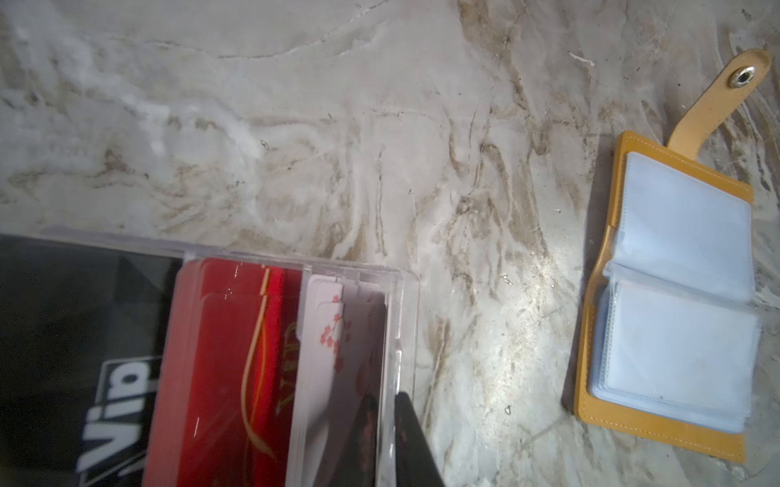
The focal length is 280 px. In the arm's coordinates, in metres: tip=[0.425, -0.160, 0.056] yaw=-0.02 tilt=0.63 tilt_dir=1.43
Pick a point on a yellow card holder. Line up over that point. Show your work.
Yellow card holder: pixel (683, 432)
Where the gripper would land: (374, 380)
Error right in the image ~ 0.171 m
Error up in the image ~ -0.030 m
Image right, in the arm's axes = (cos(yaw), sin(yaw)) = (cos(-0.02), sin(-0.02)) = (1.000, -0.020)
Image up, in the arm's axes = (-sin(yaw), cos(yaw)) = (0.020, 1.000)
Move = error right * image right + error up * image up = 0.171 * (1.000, -0.020) + (-0.030) * (0.020, 1.000) = (0.170, -0.033) m
New position = tip + move = (0.425, -0.160) + (0.170, -0.033) = (0.595, -0.193) m
Length of the move = sqrt(0.170**2 + (-0.033)**2) = 0.173 m
Lined up before moving (within 0.02 m)? 0.173 >= 0.02, so no
